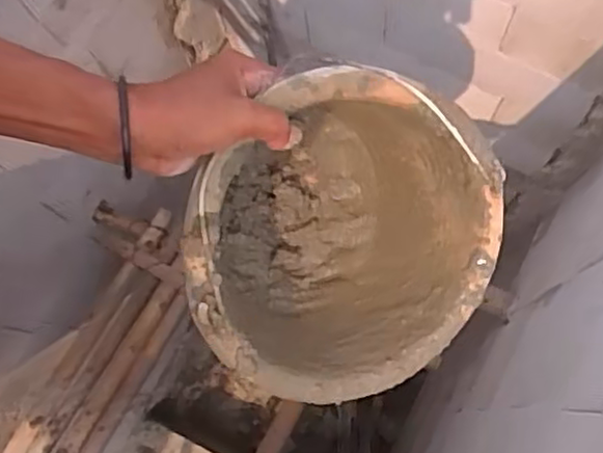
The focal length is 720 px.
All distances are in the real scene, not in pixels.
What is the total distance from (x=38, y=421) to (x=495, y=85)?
1614 millimetres

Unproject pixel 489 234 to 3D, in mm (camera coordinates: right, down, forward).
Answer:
(150, 6, 567)

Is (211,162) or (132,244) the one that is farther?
(132,244)

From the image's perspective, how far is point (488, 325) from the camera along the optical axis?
218.3 cm

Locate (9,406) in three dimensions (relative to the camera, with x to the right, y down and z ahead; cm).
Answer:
(-94.8, 58.6, 237.6)

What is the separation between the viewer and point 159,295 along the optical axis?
2171mm

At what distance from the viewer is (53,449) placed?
2083mm

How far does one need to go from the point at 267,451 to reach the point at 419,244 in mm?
1556

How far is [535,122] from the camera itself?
6.497 feet

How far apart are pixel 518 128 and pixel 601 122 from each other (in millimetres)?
306

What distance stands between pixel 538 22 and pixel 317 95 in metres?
1.230

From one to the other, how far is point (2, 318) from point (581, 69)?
1.698m

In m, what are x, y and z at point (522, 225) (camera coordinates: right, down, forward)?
(0.815, -0.002, 2.609)

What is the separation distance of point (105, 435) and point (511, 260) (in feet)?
5.054

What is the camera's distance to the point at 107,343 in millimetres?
2143

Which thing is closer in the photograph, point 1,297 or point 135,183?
point 1,297

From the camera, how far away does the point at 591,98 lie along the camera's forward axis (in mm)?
1722

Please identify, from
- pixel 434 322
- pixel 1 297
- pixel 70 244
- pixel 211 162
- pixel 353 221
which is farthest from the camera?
pixel 70 244

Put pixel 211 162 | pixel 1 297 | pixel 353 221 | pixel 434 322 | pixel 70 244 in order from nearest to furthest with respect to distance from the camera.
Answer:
pixel 211 162, pixel 434 322, pixel 353 221, pixel 1 297, pixel 70 244

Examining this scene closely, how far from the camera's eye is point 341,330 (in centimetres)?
61.4

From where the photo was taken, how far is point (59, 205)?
207.4cm

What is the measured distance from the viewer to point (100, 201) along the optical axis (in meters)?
2.267
